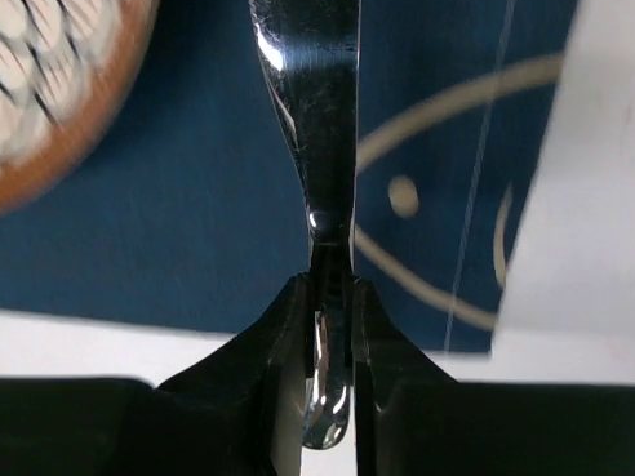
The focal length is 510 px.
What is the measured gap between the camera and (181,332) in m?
0.222

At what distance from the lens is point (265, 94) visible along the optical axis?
16.5 centimetres

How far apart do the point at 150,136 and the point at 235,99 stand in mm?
34

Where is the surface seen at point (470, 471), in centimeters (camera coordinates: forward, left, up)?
(3.0, -0.9, -1.4)

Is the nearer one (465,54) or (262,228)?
(465,54)

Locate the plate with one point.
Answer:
(17,47)

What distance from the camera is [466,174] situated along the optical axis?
0.169 metres

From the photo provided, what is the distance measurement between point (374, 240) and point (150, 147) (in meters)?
0.086

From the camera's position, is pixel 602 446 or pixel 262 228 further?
pixel 262 228

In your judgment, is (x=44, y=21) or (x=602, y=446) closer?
(x=602, y=446)

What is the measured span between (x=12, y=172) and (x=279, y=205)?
8.2cm

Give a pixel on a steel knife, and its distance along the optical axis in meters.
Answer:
(314, 112), 0.116 meters

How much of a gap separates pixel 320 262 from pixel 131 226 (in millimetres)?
93

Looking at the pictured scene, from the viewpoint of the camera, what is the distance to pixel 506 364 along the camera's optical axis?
21.0 cm

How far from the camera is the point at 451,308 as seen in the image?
196 millimetres

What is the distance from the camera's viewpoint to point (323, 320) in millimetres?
141

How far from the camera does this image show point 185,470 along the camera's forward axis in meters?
0.051

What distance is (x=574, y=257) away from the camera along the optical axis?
0.182 meters

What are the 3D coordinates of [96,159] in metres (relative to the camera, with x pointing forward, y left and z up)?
(0.184, 0.078, 0.028)
